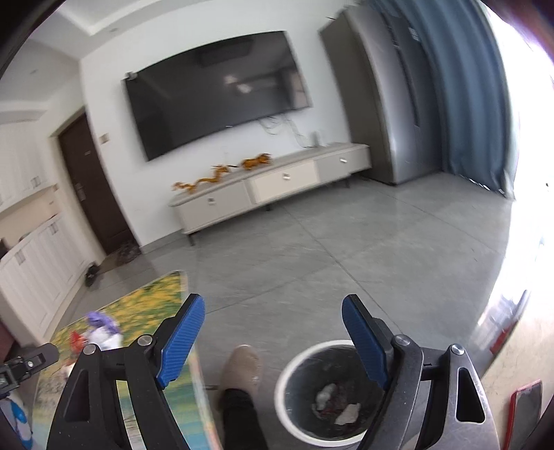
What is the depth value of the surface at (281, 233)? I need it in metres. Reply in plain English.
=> About 1.5 m from the camera.
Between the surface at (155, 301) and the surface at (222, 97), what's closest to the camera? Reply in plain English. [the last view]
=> The surface at (155, 301) is the nearer one.
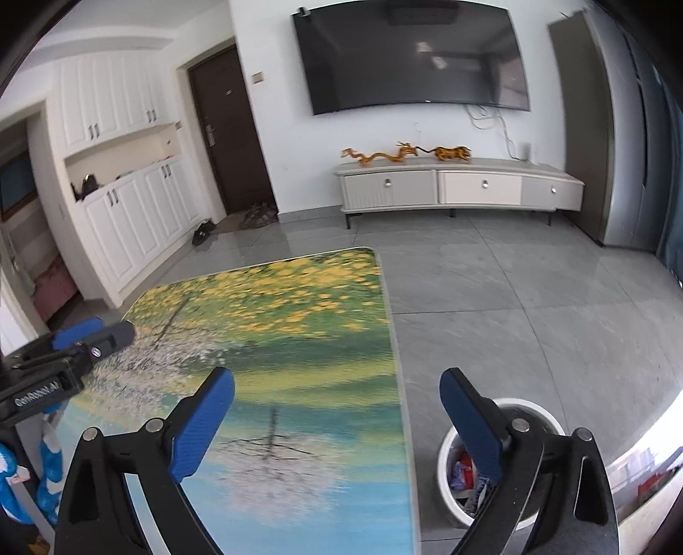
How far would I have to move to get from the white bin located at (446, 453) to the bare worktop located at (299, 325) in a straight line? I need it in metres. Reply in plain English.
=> Approximately 0.3 m.
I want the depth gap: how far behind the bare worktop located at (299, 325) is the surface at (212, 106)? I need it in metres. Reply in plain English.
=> Estimated 1.7 m.
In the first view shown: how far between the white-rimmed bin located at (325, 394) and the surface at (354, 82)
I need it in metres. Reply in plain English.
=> 2.2 m or so.
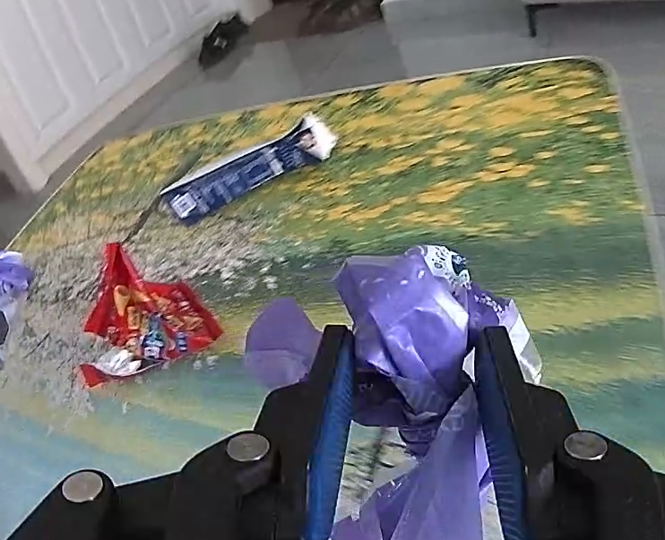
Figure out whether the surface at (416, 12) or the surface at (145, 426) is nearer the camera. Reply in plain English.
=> The nearer one is the surface at (145, 426).
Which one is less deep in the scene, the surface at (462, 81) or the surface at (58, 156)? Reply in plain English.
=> It's the surface at (462, 81).
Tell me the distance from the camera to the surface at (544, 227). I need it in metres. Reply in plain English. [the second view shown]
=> It's about 1.4 m away.
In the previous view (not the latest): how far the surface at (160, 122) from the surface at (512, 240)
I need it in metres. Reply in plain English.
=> Estimated: 3.2 m.
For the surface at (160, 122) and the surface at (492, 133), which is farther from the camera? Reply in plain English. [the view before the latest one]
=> The surface at (160, 122) is the more distant one.
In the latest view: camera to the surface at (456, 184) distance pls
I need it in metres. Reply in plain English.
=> About 0.3 m from the camera.
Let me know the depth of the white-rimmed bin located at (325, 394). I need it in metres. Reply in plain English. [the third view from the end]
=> The camera is 0.5 m from the white-rimmed bin located at (325, 394).
